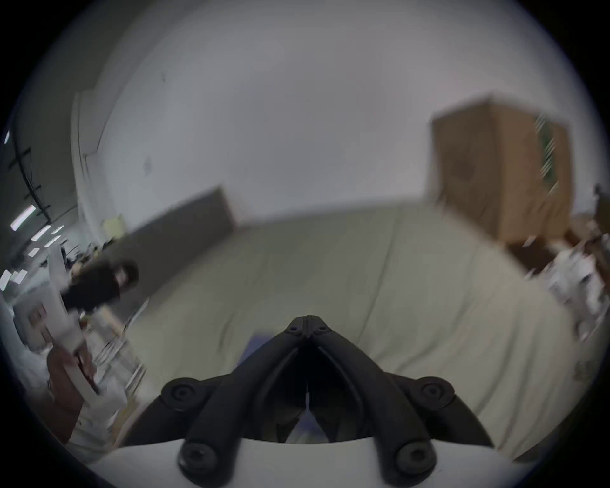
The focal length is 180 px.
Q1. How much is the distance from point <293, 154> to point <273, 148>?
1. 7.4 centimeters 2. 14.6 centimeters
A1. 2.

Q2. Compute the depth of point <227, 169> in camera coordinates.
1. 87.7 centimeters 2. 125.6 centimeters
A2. 2.

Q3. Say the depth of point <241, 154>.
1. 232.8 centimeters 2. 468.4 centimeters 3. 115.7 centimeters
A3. 3.

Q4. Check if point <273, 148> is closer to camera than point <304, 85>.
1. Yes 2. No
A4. 2.

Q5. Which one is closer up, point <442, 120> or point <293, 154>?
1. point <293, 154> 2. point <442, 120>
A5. 2.

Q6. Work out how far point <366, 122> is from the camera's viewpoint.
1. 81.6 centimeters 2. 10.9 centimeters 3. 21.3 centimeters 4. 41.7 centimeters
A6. 1.

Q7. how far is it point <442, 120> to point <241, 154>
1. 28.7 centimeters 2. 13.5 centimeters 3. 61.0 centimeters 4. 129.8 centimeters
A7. 4.

